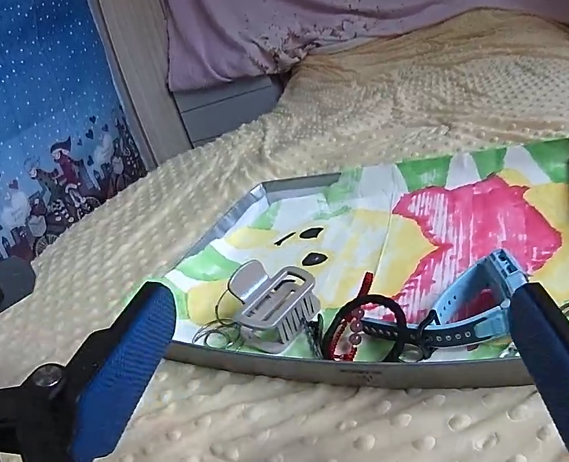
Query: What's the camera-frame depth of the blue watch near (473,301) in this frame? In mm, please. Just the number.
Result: 266
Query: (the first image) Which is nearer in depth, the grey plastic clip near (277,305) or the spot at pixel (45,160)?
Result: grey plastic clip near (277,305)
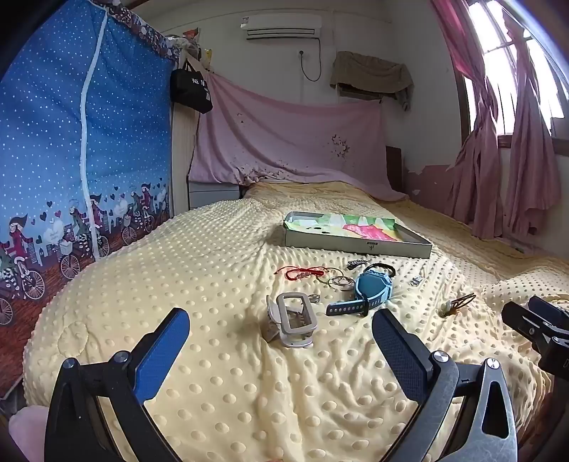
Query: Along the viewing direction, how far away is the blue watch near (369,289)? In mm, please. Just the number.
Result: 282
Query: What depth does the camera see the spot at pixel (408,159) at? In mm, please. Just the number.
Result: 1722
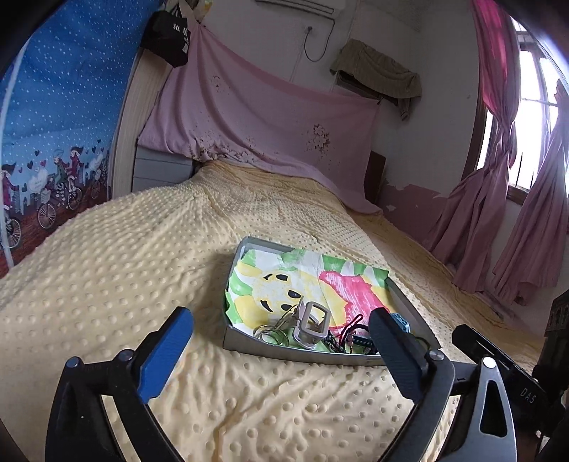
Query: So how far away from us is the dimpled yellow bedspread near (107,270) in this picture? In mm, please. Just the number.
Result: 229
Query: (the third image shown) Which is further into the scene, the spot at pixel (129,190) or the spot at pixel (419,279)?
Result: spot at pixel (129,190)
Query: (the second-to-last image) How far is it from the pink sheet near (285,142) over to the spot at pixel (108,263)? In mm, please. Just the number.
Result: 1797
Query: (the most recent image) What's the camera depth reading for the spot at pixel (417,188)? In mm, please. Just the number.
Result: 1344
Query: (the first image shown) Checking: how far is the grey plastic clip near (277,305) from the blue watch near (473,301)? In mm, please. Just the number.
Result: 133
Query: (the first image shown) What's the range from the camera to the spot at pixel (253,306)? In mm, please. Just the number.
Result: 292
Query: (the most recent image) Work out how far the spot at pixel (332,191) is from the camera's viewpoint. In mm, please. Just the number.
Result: 1329
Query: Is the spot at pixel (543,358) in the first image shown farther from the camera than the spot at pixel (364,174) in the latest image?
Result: No.
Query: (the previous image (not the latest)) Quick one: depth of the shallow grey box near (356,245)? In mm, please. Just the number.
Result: 431
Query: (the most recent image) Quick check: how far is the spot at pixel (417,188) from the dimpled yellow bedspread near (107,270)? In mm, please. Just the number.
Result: 1729
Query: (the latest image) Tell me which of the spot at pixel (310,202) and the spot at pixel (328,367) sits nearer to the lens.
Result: spot at pixel (328,367)
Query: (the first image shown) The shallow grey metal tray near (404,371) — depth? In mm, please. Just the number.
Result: 210
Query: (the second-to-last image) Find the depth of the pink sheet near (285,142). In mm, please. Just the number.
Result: 1773
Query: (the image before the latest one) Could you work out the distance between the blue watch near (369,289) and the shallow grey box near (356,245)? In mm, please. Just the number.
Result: 165
